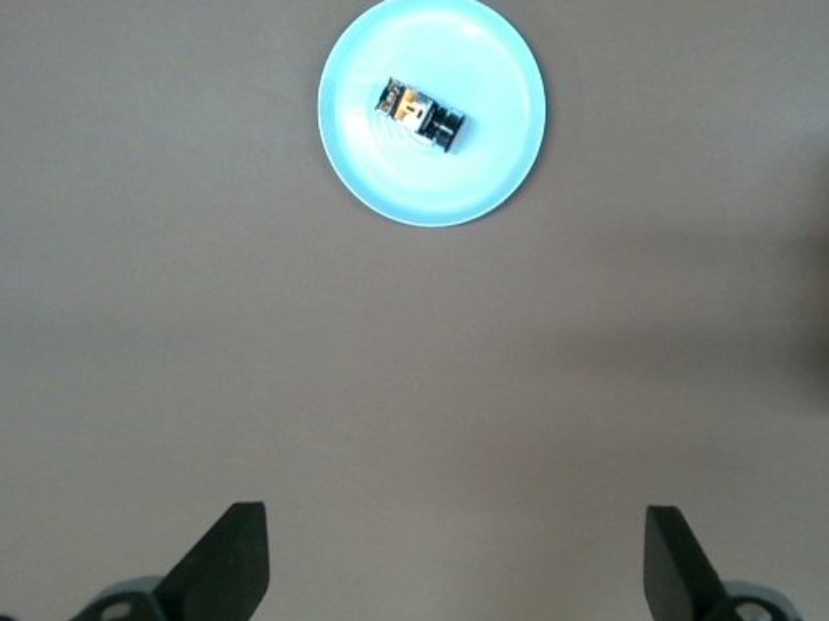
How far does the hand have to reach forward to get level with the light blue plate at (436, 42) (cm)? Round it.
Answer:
~37 centimeters
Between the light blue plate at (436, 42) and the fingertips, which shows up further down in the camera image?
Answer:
The fingertips
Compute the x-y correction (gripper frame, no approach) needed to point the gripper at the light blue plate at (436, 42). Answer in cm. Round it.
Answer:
Left 4 centimeters / up 24 centimeters
